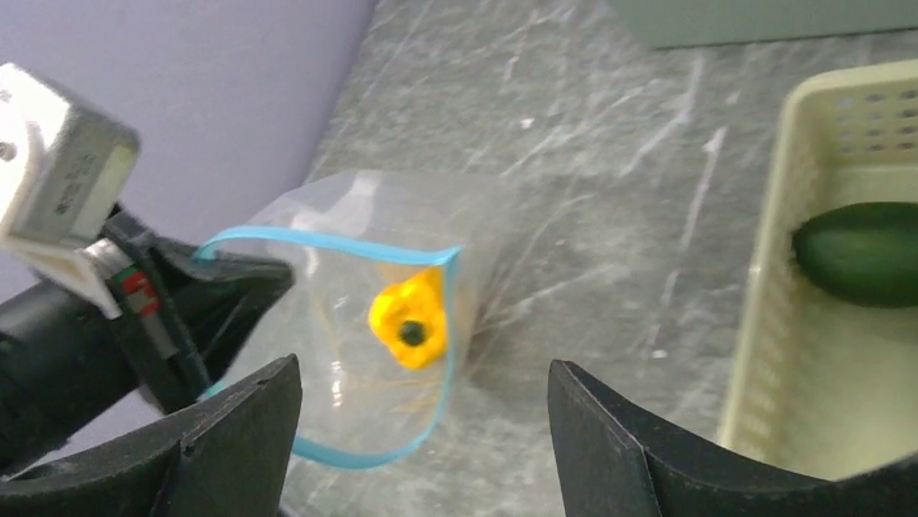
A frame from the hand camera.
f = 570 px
Query: Which direction, left or right, in the camera's frame, would you tell someone to slide the gripper so it sits level with the avocado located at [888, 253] side to side?
Result: right
Query: Imagine wiping the image blank with a sideways stroke beginning at the right border. Does the avocado vanish ahead of the centre point?
Result: yes
Query: If the camera focused exactly on the avocado, would the yellow pepper located at [407, 321] be blurred because it lies in front of the focus or behind the focus?
Result: behind the focus
Query: Were the two exactly the same model, which would appear bigger in this gripper's view, the avocado or the yellow pepper located at [407, 321]?
Result: the avocado
